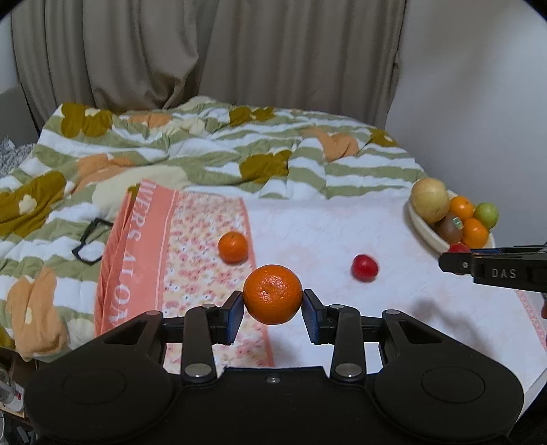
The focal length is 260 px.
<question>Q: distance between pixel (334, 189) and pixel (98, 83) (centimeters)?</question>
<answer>approx 121.4 centimeters</answer>
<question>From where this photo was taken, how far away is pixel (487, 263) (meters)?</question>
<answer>Somewhere near 0.128 meters.</answer>
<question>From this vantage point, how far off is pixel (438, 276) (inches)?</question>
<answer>Maybe 12.5 inches.</answer>
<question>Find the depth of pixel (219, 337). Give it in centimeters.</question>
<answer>Somewhere near 10.3 centimeters.</answer>
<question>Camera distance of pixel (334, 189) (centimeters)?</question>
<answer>I'd say 77.0 centimeters.</answer>
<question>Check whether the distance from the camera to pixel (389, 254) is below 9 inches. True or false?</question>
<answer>false</answer>
